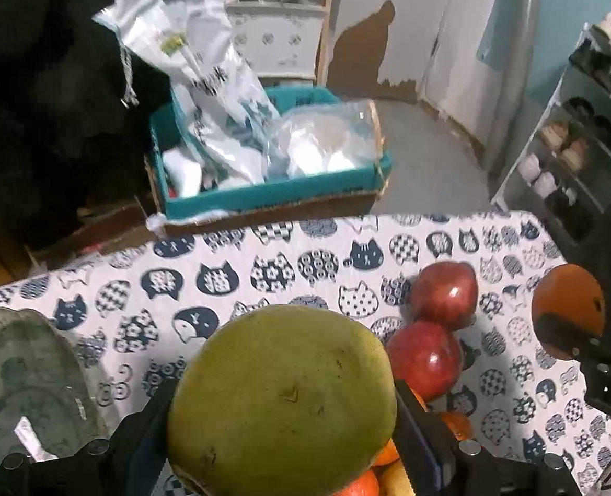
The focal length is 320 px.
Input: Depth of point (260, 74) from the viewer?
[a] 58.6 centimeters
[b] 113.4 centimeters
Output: a
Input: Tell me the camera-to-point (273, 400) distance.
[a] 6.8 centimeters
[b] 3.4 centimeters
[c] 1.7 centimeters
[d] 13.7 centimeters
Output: a
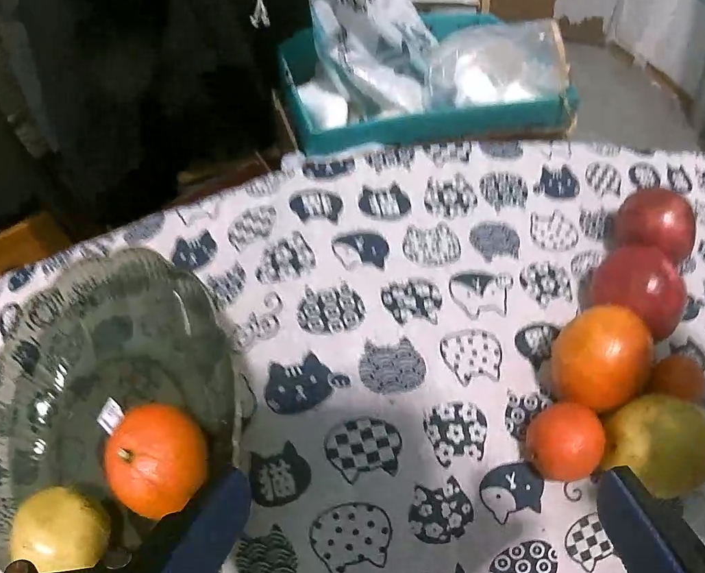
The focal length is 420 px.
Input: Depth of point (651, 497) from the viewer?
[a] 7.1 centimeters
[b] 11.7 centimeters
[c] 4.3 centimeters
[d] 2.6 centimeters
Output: a
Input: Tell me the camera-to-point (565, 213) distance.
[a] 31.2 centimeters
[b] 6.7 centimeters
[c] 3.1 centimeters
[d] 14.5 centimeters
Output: a
